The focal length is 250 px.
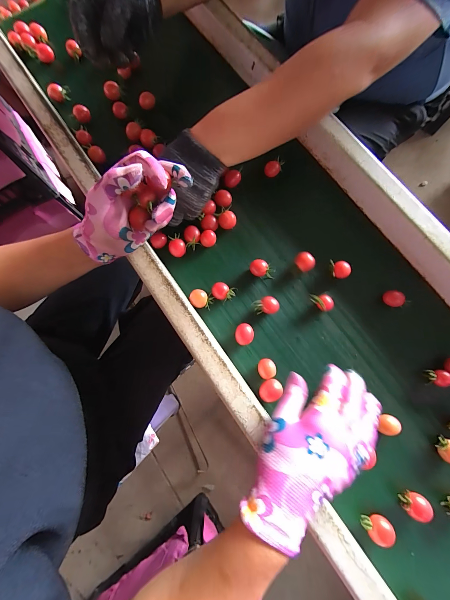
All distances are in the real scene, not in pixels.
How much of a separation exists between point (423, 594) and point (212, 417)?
0.581 meters

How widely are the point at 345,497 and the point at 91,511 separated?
414mm

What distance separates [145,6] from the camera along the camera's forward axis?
33.8cm

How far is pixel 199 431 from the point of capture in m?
0.817

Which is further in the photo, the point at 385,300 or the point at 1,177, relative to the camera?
the point at 1,177

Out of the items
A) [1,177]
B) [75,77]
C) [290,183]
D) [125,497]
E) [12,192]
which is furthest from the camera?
[125,497]

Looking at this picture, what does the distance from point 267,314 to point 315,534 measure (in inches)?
9.81

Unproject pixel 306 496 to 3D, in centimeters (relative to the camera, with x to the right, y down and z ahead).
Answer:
(7.3, 17.5, 23.0)

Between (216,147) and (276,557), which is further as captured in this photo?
(216,147)

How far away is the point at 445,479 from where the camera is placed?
1.074 feet

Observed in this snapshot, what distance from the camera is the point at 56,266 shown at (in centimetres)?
31.6

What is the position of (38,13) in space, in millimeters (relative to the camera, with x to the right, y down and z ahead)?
(-345, -530, 446)

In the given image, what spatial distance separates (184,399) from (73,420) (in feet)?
2.031

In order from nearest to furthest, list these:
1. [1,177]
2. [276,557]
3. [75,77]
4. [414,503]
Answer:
[276,557] → [414,503] → [75,77] → [1,177]

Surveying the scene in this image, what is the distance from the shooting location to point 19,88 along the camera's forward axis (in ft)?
1.263

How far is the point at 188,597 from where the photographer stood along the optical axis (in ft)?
0.725

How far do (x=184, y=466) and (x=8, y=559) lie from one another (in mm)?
739

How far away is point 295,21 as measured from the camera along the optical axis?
21.55 inches

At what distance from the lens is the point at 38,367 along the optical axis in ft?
0.816

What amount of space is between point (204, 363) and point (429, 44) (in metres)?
0.673

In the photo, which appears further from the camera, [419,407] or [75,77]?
[75,77]

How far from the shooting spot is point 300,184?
40.2 cm

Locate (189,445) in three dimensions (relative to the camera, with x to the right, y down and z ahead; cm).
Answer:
(-11.2, 46.2, 81.5)
